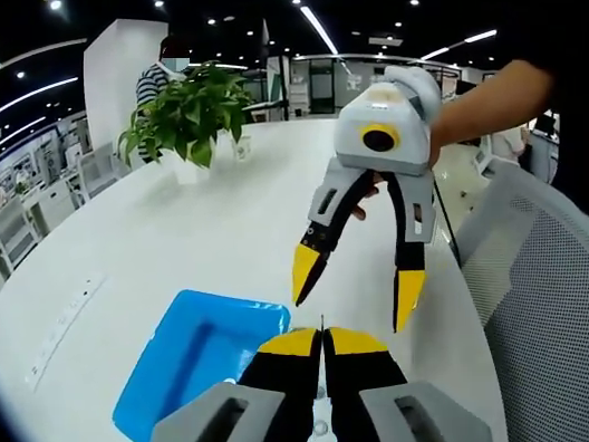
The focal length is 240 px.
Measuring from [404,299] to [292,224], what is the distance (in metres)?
0.277

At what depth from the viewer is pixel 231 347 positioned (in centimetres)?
21.4

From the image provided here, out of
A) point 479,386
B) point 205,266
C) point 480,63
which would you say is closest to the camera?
point 479,386

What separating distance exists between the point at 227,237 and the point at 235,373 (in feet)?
0.812

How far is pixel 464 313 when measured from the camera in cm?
20.8

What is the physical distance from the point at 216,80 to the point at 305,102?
5.926 meters

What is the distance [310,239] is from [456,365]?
0.195m

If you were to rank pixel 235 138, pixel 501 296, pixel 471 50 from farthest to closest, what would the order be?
pixel 471 50 > pixel 235 138 > pixel 501 296

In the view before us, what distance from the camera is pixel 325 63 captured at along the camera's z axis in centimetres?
518.2

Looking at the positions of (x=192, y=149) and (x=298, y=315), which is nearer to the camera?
(x=298, y=315)

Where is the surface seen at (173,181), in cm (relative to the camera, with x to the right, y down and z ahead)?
(-40.9, -13.1, 71.0)

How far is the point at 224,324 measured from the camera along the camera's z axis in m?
0.230

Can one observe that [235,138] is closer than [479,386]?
No

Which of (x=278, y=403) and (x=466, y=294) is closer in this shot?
(x=278, y=403)

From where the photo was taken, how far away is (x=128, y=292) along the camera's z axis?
28.8cm

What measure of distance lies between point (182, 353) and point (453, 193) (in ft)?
8.776

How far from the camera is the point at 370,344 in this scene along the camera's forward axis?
83 millimetres

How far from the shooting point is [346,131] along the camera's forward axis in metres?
0.159

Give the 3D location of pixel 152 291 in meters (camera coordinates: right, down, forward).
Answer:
(-0.213, 0.102, 0.291)

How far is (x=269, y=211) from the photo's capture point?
46.4 centimetres

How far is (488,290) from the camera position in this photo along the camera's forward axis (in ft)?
0.763

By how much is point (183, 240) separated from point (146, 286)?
0.394ft

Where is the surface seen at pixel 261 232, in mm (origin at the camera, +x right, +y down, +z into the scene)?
(-56, 20, 400)
